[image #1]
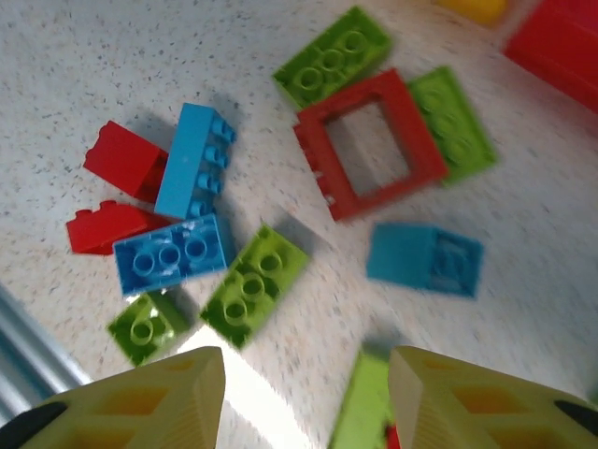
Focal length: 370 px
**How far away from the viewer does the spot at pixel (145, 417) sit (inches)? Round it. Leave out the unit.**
2

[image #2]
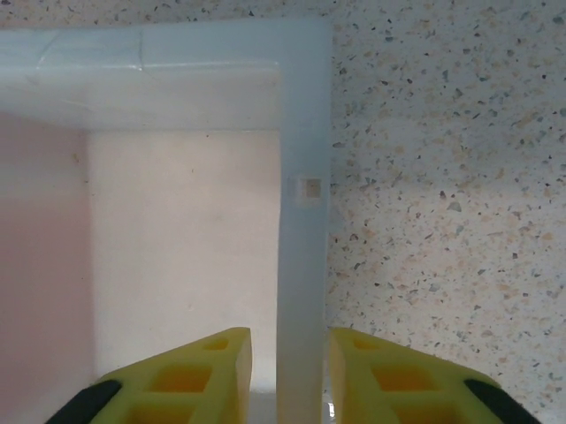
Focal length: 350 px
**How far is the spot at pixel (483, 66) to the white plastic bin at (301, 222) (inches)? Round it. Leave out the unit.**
5

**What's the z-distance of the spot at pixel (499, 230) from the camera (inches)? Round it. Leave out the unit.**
6

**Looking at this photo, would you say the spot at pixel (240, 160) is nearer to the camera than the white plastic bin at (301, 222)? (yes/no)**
no

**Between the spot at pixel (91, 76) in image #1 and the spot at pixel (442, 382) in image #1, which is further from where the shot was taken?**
spot at pixel (91, 76) in image #1

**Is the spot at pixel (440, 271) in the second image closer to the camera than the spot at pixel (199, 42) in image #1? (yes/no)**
yes

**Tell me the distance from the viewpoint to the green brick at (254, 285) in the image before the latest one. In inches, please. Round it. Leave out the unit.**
8

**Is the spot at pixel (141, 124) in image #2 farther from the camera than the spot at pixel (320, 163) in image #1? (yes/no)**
no

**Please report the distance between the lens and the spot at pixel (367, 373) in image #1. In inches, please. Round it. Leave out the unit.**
7

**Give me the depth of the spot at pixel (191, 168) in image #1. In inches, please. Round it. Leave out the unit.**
8

